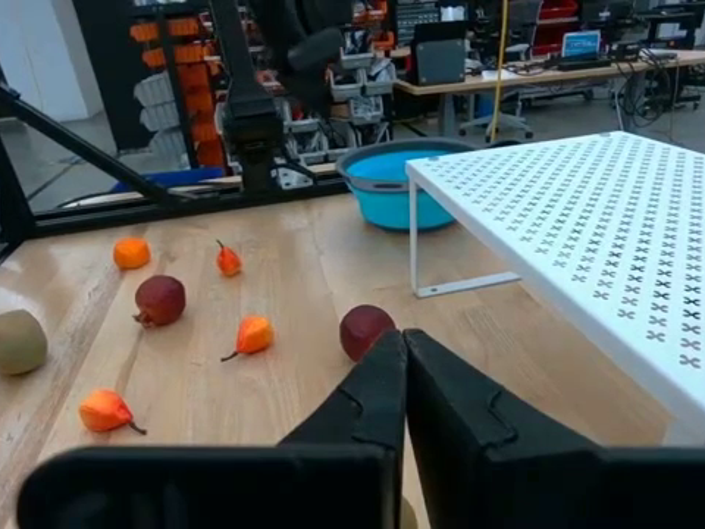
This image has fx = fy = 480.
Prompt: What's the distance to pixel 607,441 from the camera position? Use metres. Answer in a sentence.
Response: Along the camera's viewing axis, pixel 607,441 is 0.308m out.

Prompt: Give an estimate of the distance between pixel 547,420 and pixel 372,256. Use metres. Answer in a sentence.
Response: Pixel 547,420 and pixel 372,256 are 0.506m apart.

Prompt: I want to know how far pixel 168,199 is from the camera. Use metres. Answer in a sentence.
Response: The distance from the camera to pixel 168,199 comes out to 0.736m.

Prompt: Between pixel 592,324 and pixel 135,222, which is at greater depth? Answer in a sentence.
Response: Depth comparison of pixel 592,324 and pixel 135,222: the farther is pixel 135,222.

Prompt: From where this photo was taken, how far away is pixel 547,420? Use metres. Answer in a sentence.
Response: The distance from the camera to pixel 547,420 is 0.064m.

